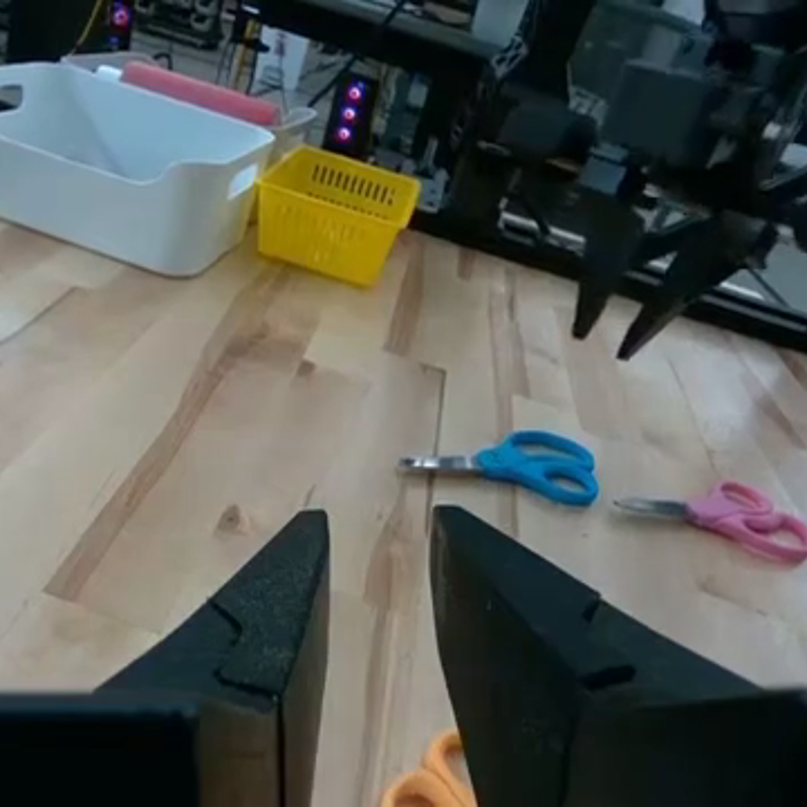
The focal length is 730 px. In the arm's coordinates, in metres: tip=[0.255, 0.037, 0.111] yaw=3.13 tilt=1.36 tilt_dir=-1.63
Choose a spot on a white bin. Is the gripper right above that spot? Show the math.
White bin: pixel (135, 182)
Where the gripper would land: below the image
Offset right in the image ≈ -0.108 m
Offset up in the image ≈ 0.371 m
Image right, in the arm's axes = (cos(yaw), sin(yaw)) = (cos(3.13), sin(3.13)) = (-1.000, 0.012)
Image up, in the arm's axes = (-sin(yaw), cos(yaw)) = (-0.012, -1.000)
Move = offset right · image right + offset up · image up = -0.108 · (-1.000, 0.012) + 0.371 · (-0.012, -1.000) = (0.104, -0.372) m
Goal = tip + move = (0.255, 0.037) + (0.104, -0.372) = (0.359, -0.335) m
Distance to move = √(0.104² + (-0.372)²) = 0.386 m
Lined up (within 0.02 m)? 0.386 ≥ 0.02, so no
